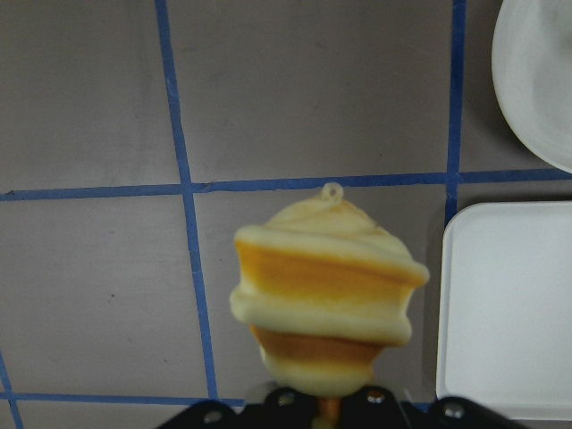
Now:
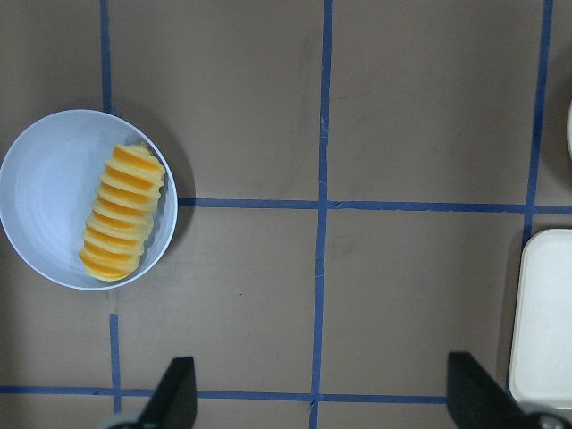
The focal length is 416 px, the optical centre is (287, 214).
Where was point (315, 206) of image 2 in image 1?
[177, 191]
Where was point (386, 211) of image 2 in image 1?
[265, 191]
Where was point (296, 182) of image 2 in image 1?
[150, 163]
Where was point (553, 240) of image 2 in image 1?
[483, 217]
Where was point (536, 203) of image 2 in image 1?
[462, 169]
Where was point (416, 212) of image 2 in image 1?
[302, 190]
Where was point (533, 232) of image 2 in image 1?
[458, 208]
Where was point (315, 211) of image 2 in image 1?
[179, 196]
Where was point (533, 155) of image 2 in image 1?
[452, 104]
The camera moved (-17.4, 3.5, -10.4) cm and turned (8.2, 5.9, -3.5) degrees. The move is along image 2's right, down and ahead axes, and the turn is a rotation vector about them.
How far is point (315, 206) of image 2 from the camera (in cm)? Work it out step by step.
In image 1: (177, 191)
Lens distortion: small
With the camera's turn undone = (177, 191) rotated by (-8.2, -5.9, 3.5) degrees = (129, 243)
Parallax in x = 129 - 315 = -186 px
Pixels from centre = 129 - 287 = -158 px
Depth = (focal length × move right - pixels from centre × move ahead) / parallax = (416 × (-17.4) - (-158) × (-10.4)) / (-186) = (-7238.4 - 1643.2) / (-186) = -8881.6 / (-186) = 47.8 cm
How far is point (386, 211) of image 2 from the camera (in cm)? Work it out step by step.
In image 1: (265, 191)
Lens distortion: small
With the camera's turn undone = (265, 191) rotated by (-8.2, -5.9, 3.5) degrees = (221, 248)
Parallax in x = 221 - 386 = -165 px
Pixels from centre = 221 - 287 = -66 px
Depth = (focal length × move right - pixels from centre × move ahead) / parallax = (416 × (-17.4) - (-66) × (-10.4)) / (-165) = (-7238.4 - 686.4) / (-165) = -7924.8 / (-165) = 48.0 cm
